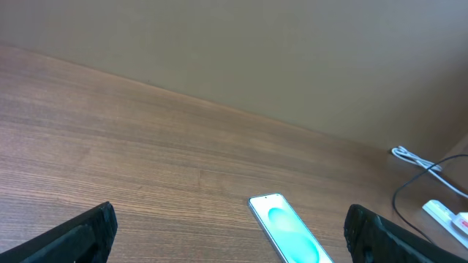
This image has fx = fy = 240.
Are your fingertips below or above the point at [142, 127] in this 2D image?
below
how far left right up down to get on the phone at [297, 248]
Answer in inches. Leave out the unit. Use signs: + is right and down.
(+3.4, +8.1)
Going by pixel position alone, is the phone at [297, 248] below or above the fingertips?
below
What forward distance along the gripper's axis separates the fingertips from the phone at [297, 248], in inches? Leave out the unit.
5.7
